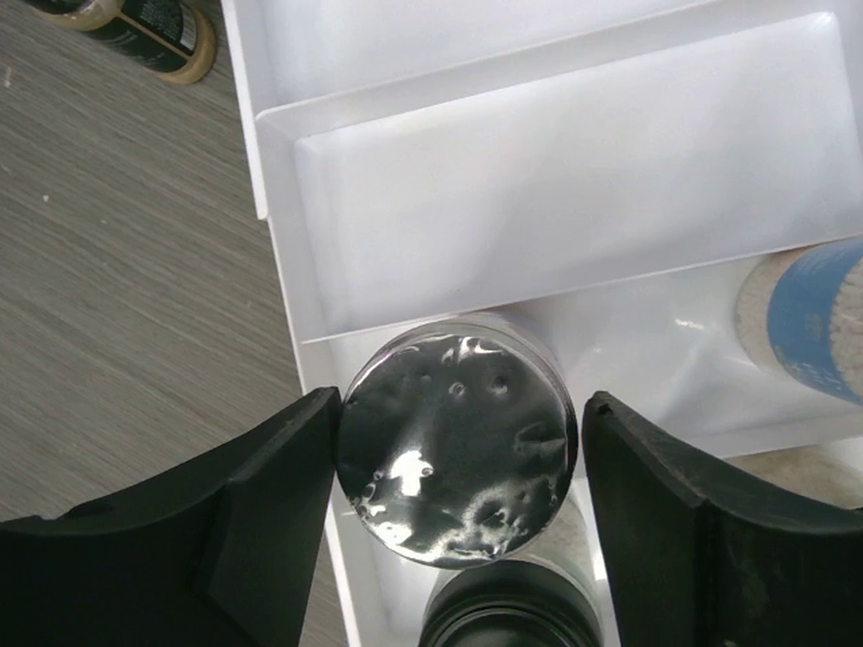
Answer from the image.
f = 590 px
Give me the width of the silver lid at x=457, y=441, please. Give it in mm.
~56 mm
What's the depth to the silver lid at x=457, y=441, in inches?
~5.2 in
